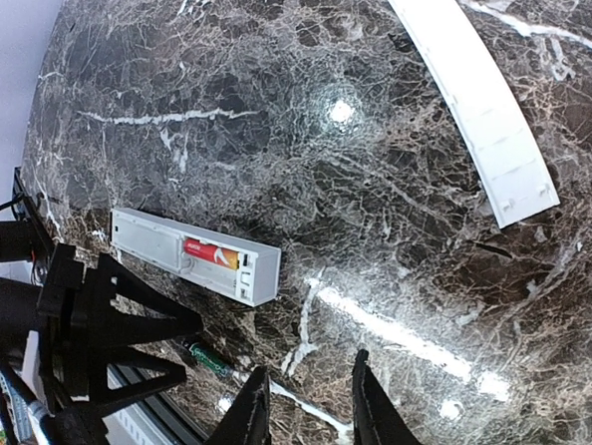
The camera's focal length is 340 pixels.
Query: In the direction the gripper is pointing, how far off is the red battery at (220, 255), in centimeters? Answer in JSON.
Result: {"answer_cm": 8.7}
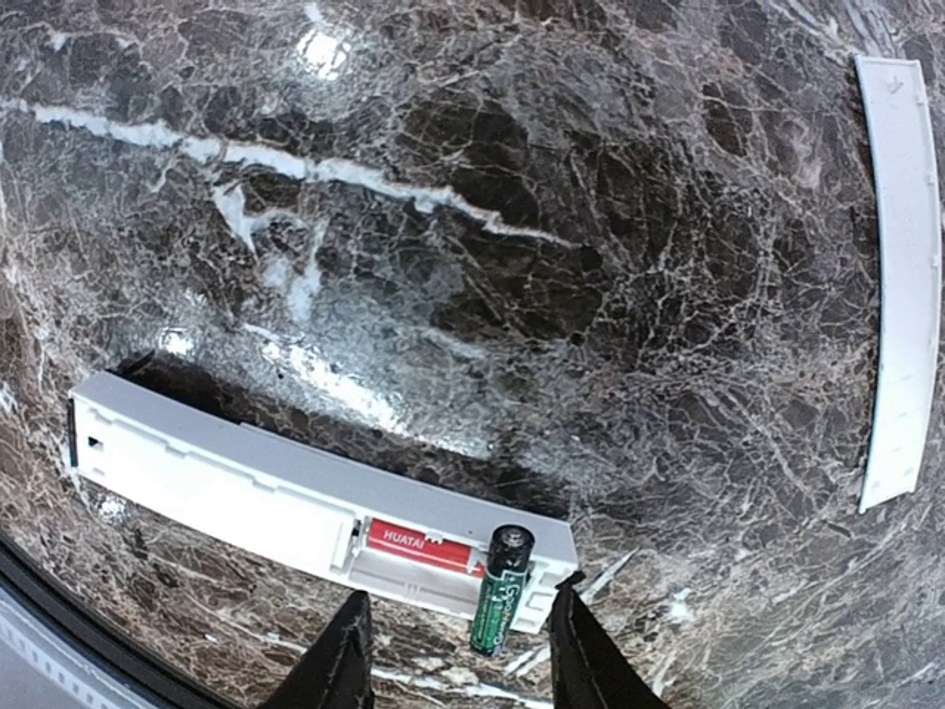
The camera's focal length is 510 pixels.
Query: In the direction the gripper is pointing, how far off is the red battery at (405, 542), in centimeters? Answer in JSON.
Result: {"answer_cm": 2.8}
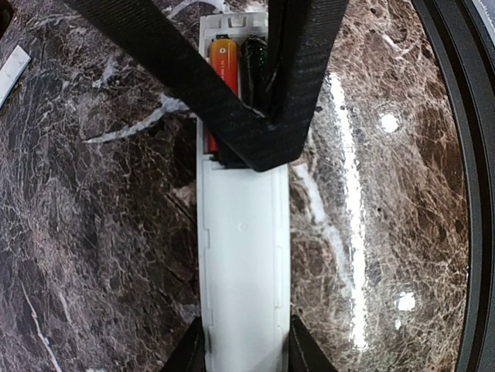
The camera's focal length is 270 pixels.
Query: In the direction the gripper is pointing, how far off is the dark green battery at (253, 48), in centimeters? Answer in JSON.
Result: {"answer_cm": 3.7}
